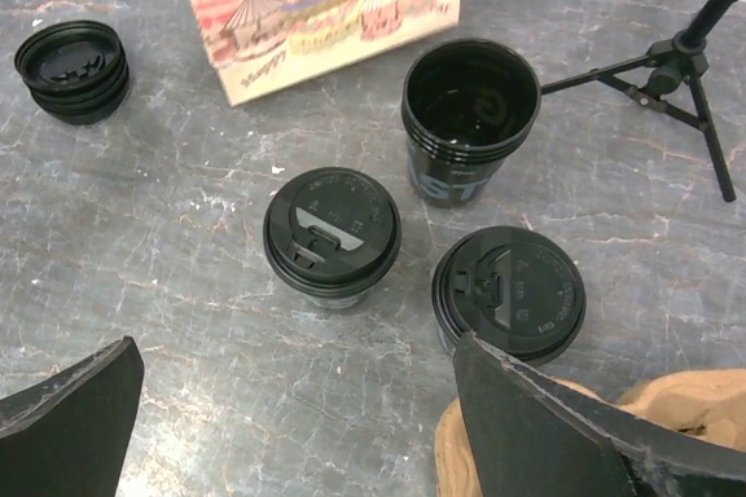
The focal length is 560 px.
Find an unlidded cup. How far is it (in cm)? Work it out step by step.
Position in the image: (472, 99)
Endpoints: (408, 74), (507, 156)
Size in pixels = sqrt((507 - 408)**2 + (156 - 74)**2) = 129 px
True size ~ 9.0 cm
Depth = focal length * true size / size in pixels = 560 * 9.0 / 129 = 39.1 cm
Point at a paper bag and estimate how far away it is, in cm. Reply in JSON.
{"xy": [288, 26], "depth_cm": 45.7}
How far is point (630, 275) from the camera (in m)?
0.43
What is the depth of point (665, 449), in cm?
7.5
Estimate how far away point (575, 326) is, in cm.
32.8
